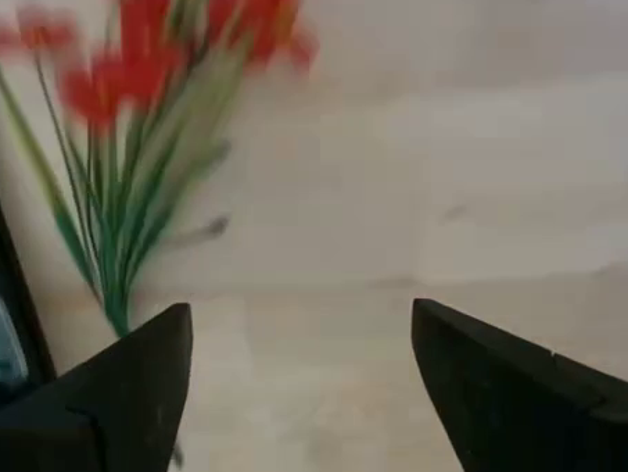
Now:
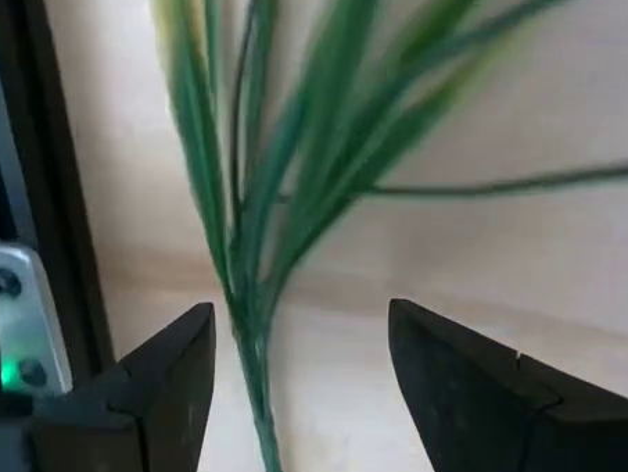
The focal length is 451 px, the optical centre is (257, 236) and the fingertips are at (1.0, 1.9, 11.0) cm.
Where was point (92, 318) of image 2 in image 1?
[33, 330]
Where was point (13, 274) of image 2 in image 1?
out of view
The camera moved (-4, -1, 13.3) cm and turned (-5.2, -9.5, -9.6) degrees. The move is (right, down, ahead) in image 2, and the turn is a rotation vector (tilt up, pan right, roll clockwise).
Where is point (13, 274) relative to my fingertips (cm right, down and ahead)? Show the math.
Same point in image 1: out of view, so can't triangulate
Depth by eye ~ 12.8 cm
Right of the camera = (x - centre x) * depth / focal length = (13 - 257) * 12.8 / 451 = -6.9 cm
Down from the camera = (y - centre y) * depth / focal length = (274 - 236) * 12.8 / 451 = 1.1 cm
From the fingertips = (right, down, depth) - fingertips = (-6.9, 1.1, 12.8) - (1.0, 1.9, 11.0) = (-7.9, -0.8, 1.8) cm
Would closing now pinch that exact spot? no
